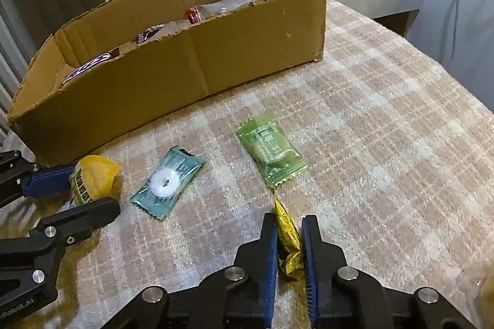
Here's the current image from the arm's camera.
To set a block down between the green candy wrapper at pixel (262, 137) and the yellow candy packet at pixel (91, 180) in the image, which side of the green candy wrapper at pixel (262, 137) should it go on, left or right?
left
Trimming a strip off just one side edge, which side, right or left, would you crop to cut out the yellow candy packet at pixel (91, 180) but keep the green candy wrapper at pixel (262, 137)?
left
